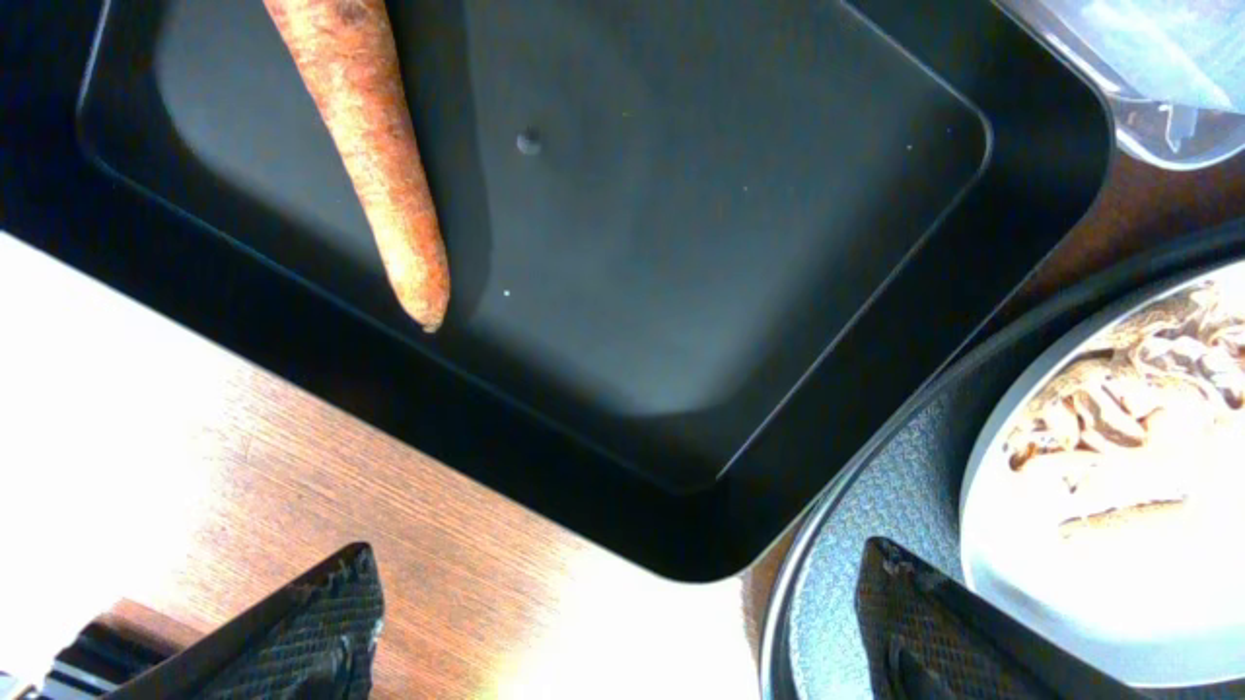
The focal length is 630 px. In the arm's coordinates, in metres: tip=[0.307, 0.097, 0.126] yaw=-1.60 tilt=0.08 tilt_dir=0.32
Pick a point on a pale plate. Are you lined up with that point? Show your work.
Pale plate: at (1168, 564)
Where the gripper would land: (633, 305)
Error right in the picture: about 0.220 m
Error up in the picture: about -0.108 m
Picture right, in the arm's axes = (cos(yaw), sin(yaw)) = (cos(-1.60), sin(-1.60)) = (-0.029, -1.000)
Picture up, in the arm's axes = (-sin(yaw), cos(yaw)) = (1.000, -0.029)
Move = error right * picture right + error up * picture up = 0.220 * (-0.029, -1.000) + (-0.108) * (1.000, -0.029) = (-0.114, -0.217) m
Target = tip + move = (0.307, 0.097) + (-0.114, -0.217) = (0.193, -0.120) m
Length of the move = sqrt((-0.114)^2 + (-0.217)^2) = 0.245 m
Lined up (within 0.02 m)? 0.245 >= 0.02, so no
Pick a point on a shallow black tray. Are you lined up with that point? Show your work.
Shallow black tray: at (642, 253)
Where the gripper would land: (633, 305)
Error right in the picture: about 0.003 m
Error up in the picture: about 0.019 m
Picture right, in the arm's axes = (cos(yaw), sin(yaw)) = (cos(-1.60), sin(-1.60)) = (-0.029, -1.000)
Picture up, in the arm's axes = (-sin(yaw), cos(yaw)) = (1.000, -0.029)
Move = error right * picture right + error up * picture up = 0.003 * (-0.029, -1.000) + 0.019 * (1.000, -0.029) = (0.019, -0.004) m
Target = tip + move = (0.307, 0.097) + (0.019, -0.004) = (0.326, 0.093) m
Length of the move = sqrt(0.019^2 + (-0.004)^2) = 0.019 m
Lined up (within 0.02 m)? 0.019 < 0.02, so yes
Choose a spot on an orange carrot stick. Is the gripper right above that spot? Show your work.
Orange carrot stick: at (370, 158)
Where the gripper would land: (633, 305)
Error right in the picture: about -0.074 m
Error up in the picture: about 0.051 m
Picture right, in the arm's axes = (cos(yaw), sin(yaw)) = (cos(-1.60), sin(-1.60)) = (-0.029, -1.000)
Picture up, in the arm's axes = (-sin(yaw), cos(yaw)) = (1.000, -0.029)
Move = error right * picture right + error up * picture up = -0.074 * (-0.029, -1.000) + 0.051 * (1.000, -0.029) = (0.053, 0.073) m
Target = tip + move = (0.307, 0.097) + (0.053, 0.073) = (0.360, 0.170) m
Length of the move = sqrt(0.053^2 + 0.073^2) = 0.090 m
Lined up (within 0.02 m)? 0.090 >= 0.02, so no
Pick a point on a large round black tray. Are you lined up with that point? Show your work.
Large round black tray: at (821, 632)
Where the gripper would land: (633, 305)
Error right in the picture: about 0.084 m
Error up in the picture: about -0.147 m
Picture right, in the arm's axes = (cos(yaw), sin(yaw)) = (cos(-1.60), sin(-1.60)) = (-0.029, -1.000)
Picture up, in the arm's axes = (-sin(yaw), cos(yaw)) = (1.000, -0.029)
Move = error right * picture right + error up * picture up = 0.084 * (-0.029, -1.000) + (-0.147) * (1.000, -0.029) = (-0.149, -0.080) m
Target = tip + move = (0.307, 0.097) + (-0.149, -0.080) = (0.158, 0.017) m
Length of the move = sqrt((-0.149)^2 + (-0.080)^2) = 0.169 m
Lined up (within 0.02 m)? 0.169 >= 0.02, so no
